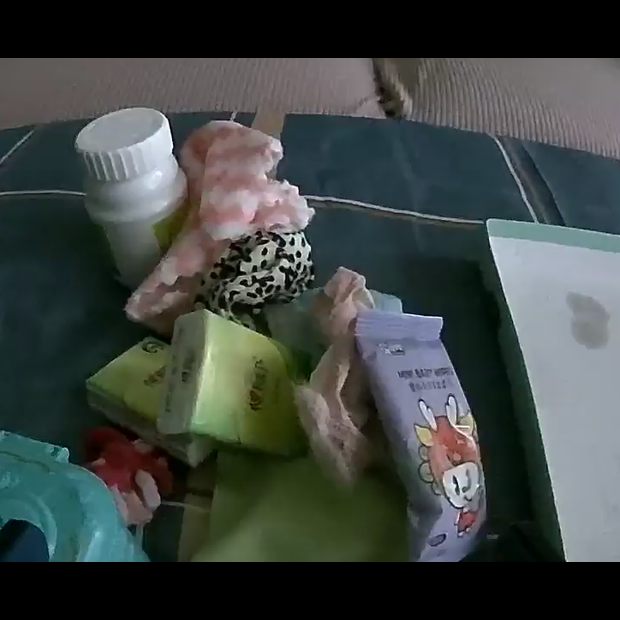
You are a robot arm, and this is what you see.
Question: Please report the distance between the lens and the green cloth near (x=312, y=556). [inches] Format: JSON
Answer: {"value_in": 7.3}

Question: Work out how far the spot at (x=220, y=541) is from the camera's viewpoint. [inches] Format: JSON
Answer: {"value_in": 7.5}

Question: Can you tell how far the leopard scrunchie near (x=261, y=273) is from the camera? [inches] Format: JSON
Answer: {"value_in": 9.4}

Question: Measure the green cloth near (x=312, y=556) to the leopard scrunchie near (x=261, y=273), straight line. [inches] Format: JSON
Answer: {"value_in": 4.9}

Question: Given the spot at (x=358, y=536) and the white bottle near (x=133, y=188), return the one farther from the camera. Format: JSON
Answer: {"value": "white bottle near (x=133, y=188)"}

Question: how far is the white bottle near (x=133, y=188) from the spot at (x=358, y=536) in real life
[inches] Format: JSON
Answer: {"value_in": 7.7}

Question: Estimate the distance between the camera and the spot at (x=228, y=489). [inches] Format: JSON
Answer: {"value_in": 8.4}

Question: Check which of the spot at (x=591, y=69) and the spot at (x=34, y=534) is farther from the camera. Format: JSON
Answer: {"value": "spot at (x=591, y=69)"}

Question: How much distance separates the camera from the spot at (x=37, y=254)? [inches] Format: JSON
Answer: {"value_in": 12.4}

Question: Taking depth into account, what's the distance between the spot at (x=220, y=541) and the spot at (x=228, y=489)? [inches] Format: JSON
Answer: {"value_in": 1.1}

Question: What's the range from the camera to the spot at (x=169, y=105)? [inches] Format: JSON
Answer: {"value_in": 19.3}

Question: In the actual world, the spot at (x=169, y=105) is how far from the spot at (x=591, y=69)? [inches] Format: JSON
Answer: {"value_in": 22.3}

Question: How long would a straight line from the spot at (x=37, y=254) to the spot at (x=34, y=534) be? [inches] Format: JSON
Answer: {"value_in": 10.5}

